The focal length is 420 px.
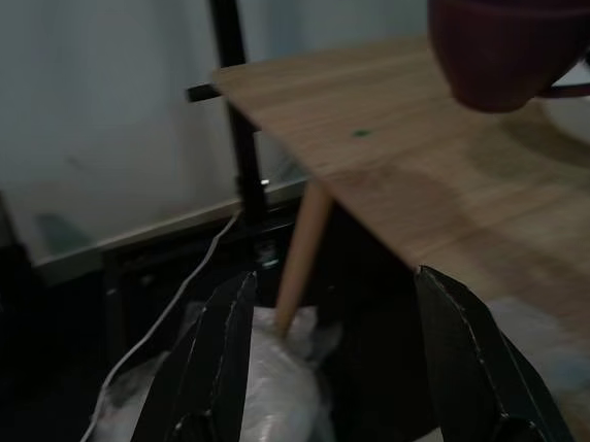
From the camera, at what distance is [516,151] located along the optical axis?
37.6 centimetres

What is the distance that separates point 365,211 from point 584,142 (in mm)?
229

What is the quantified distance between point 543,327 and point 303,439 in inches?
21.47

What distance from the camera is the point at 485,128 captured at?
412 millimetres

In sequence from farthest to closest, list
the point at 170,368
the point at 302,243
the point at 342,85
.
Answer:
the point at 302,243
the point at 342,85
the point at 170,368

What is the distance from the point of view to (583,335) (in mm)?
223

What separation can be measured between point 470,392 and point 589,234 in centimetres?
27.2

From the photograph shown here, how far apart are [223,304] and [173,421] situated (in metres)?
0.029

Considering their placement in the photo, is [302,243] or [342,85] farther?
[302,243]

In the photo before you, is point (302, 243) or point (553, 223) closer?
point (553, 223)

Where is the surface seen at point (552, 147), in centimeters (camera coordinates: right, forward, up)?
(23.3, 37.8, 6.6)

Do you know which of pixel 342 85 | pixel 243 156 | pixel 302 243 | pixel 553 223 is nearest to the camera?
pixel 553 223

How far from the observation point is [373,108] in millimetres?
459

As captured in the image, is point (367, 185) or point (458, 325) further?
point (367, 185)

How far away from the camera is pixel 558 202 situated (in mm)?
315

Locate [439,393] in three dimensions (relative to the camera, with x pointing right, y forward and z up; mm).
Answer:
(31, 88, -37)

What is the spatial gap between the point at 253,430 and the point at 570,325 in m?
0.536

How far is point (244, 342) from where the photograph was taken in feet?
0.313

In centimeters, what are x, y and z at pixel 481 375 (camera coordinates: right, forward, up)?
(3.2, 7.2, -2.7)

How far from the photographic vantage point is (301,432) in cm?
66.2

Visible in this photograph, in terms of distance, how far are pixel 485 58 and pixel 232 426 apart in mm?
212

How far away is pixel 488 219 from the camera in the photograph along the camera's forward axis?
30.2cm

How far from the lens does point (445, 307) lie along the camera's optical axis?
0.090 meters
